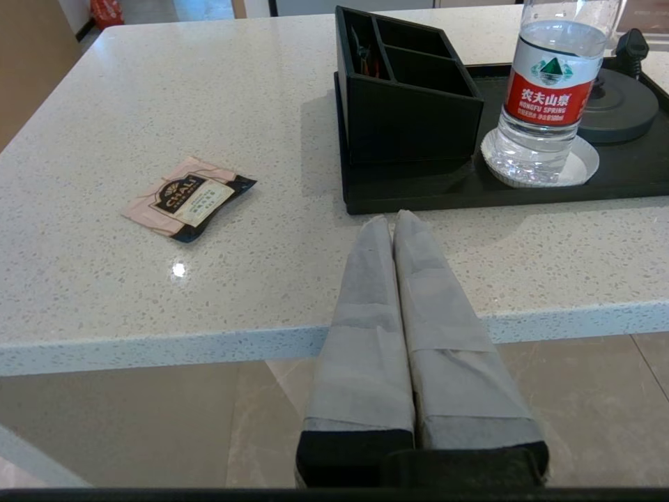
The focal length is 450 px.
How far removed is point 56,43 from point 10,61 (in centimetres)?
46.9

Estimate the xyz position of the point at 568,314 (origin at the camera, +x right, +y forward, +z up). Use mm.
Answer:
(165, 312, -45)

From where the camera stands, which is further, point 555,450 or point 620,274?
point 555,450

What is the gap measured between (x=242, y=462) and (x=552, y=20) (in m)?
1.089

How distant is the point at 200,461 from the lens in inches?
35.20

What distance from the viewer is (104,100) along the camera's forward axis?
0.553m

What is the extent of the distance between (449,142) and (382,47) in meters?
0.109

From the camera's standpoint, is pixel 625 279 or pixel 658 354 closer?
pixel 625 279

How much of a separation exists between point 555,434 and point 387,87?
3.390ft

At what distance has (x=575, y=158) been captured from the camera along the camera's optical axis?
15.71 inches

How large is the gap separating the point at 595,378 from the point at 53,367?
4.069 ft

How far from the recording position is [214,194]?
399 mm

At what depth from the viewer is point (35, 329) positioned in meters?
0.325

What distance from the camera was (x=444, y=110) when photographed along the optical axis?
390 mm

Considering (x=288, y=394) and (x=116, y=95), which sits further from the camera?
(x=288, y=394)

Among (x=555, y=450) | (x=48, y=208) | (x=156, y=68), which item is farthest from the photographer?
(x=555, y=450)

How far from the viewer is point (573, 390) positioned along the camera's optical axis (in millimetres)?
1141

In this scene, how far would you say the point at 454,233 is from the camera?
0.367 meters

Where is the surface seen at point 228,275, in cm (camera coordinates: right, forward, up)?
(-7.9, 34.9, -1.8)

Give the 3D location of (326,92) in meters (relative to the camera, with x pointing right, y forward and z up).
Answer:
(-0.008, 0.543, 0.188)

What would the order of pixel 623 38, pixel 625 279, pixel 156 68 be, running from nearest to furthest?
pixel 625 279, pixel 623 38, pixel 156 68

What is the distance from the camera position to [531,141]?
36.7cm

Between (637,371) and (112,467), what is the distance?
1.227 metres
